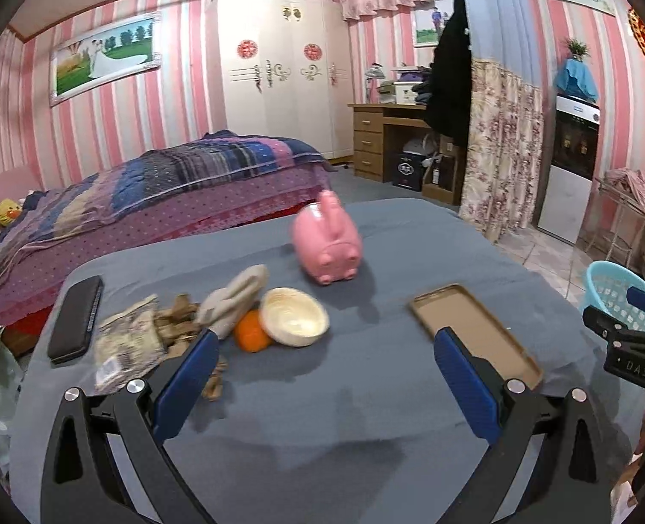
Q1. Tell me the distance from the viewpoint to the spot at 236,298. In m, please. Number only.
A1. 0.206

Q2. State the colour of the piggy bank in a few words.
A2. Pink

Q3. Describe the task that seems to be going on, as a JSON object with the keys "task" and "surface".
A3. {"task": "picking up or sorting small items with grippers", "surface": "cloth-covered table"}

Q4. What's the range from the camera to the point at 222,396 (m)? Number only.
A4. 0.182

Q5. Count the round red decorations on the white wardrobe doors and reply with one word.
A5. Two

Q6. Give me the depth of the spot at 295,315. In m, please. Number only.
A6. 0.229

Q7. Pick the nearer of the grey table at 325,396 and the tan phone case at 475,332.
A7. grey table

